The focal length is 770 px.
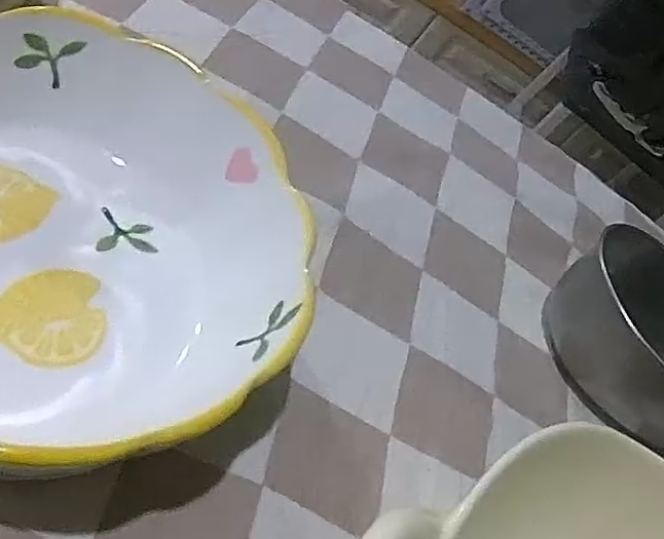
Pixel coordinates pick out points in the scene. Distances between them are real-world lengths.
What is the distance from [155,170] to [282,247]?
0.05 m

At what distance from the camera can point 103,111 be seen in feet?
0.77

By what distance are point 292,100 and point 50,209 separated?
13.6cm

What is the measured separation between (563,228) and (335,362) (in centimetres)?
18.2

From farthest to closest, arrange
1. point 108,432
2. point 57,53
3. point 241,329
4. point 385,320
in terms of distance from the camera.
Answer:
point 385,320, point 57,53, point 241,329, point 108,432

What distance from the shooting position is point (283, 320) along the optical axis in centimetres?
19.6

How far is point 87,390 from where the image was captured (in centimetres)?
18.9

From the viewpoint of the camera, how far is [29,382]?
0.18m

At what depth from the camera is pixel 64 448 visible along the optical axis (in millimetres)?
140

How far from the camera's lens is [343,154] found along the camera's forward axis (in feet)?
1.05

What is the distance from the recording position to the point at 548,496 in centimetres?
18.6

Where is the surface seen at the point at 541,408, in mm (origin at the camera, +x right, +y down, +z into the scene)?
(82, 53, 289)

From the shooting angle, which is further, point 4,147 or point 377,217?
point 377,217

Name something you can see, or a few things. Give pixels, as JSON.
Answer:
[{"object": "small steel bowl", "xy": [657, 341]}]

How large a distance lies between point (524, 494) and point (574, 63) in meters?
1.53

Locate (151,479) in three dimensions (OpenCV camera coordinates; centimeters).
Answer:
(-4.8, 5.4, 19.2)

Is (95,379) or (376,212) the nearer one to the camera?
(95,379)

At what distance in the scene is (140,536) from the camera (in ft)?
0.59
